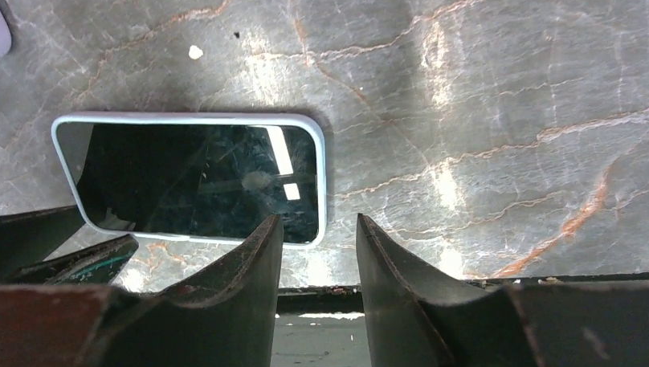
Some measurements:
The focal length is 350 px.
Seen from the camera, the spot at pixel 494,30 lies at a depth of 14 cm.
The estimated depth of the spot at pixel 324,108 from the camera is 17 cm.
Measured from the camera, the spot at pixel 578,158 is 16 cm away.
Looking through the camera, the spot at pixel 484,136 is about 16 cm away.
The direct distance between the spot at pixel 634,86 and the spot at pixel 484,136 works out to 6 cm.
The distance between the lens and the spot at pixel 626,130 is 15 cm.
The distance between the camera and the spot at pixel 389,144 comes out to 17 cm.
